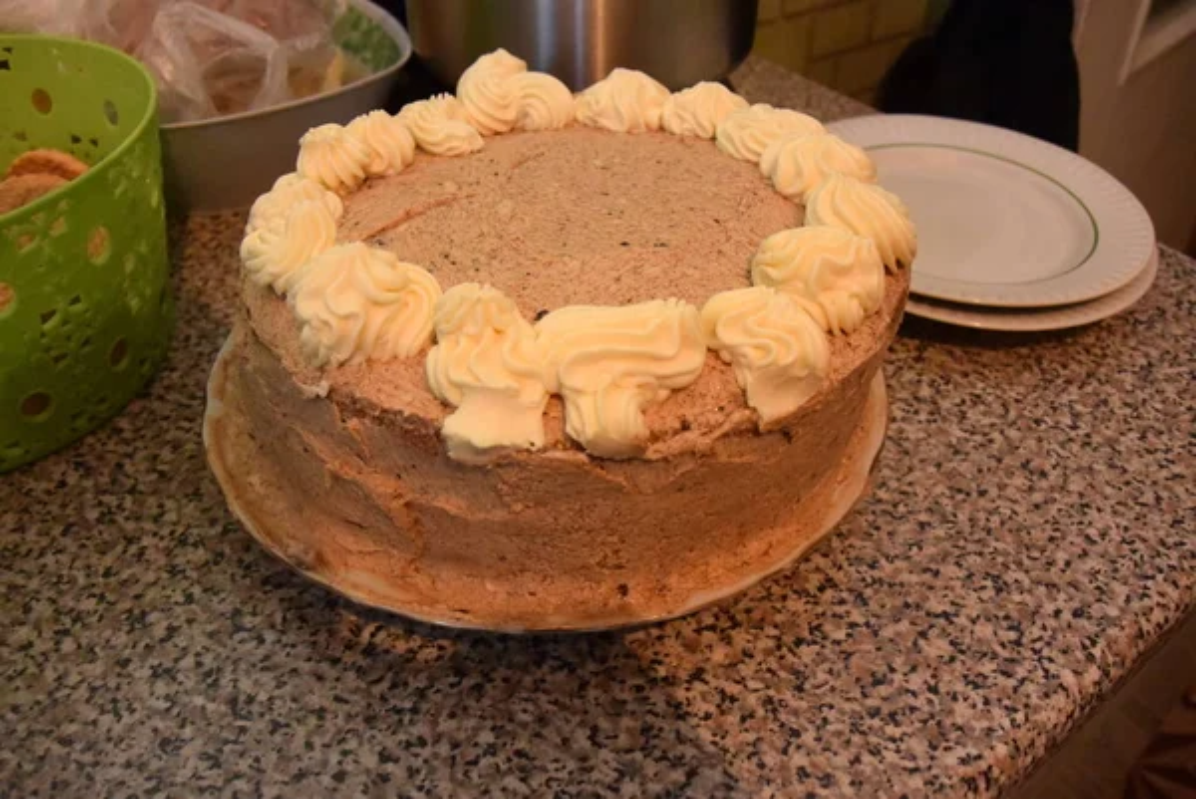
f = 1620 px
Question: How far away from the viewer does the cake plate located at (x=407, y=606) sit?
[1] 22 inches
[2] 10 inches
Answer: 1

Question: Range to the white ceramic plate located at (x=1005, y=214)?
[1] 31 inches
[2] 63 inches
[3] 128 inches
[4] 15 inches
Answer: 1

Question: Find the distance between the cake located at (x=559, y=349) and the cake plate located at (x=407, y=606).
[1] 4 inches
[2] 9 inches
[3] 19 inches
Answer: 1

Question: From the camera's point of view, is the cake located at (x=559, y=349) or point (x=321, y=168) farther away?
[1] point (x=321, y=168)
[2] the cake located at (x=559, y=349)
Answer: 1

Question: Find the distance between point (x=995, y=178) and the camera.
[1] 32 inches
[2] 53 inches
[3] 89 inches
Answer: 1

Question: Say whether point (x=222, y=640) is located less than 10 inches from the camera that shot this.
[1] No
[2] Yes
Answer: 1

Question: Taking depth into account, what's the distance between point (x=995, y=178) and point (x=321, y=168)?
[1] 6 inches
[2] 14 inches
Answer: 2

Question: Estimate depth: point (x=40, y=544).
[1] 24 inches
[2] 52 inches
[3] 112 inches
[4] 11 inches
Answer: 1

